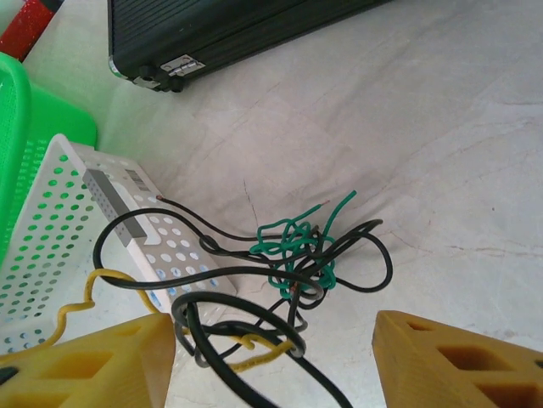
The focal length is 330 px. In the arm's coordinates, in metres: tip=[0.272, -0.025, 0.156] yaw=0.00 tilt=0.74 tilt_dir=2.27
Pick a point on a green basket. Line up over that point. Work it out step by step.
Green basket: at (35, 115)
Going straight down, the gripper lands at: (386, 273)
Gap right in the picture ≈ -0.312 m
Gap up in the picture ≈ 0.147 m
Picture right, in the arm's axes = (cos(yaw), sin(yaw)) = (cos(0.00), sin(0.00)) = (1.000, 0.000)
Picture up, in the arm's axes = (-sin(yaw), cos(yaw)) = (0.000, 1.000)
Move = gap right × picture right + gap up × picture up = -0.312 × (1.000, 0.000) + 0.147 × (0.000, 1.000) = (-0.312, 0.147) m
Goal = tip + move = (0.272, -0.025) + (-0.312, 0.147) = (-0.040, 0.122) m
Length of the move = √((-0.312)² + 0.147²) = 0.345 m
Lined up before the move (within 0.02 m)? 0.345 ≥ 0.02, so no
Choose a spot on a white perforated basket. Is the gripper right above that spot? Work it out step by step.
White perforated basket: at (66, 210)
Going straight down, the gripper lands at: (386, 273)
Gap right in the picture ≈ -0.318 m
Gap up in the picture ≈ 0.055 m
Picture right, in the arm's axes = (cos(yaw), sin(yaw)) = (cos(0.00), sin(0.00)) = (1.000, 0.000)
Picture up, in the arm's axes = (-sin(yaw), cos(yaw)) = (0.000, 1.000)
Move = gap right × picture right + gap up × picture up = -0.318 × (1.000, 0.000) + 0.055 × (0.000, 1.000) = (-0.318, 0.055) m
Goal = tip + move = (0.272, -0.025) + (-0.318, 0.055) = (-0.046, 0.030) m
Length of the move = √((-0.318)² + 0.055²) = 0.323 m
Lined up (within 0.02 m)? 0.323 ≥ 0.02, so no
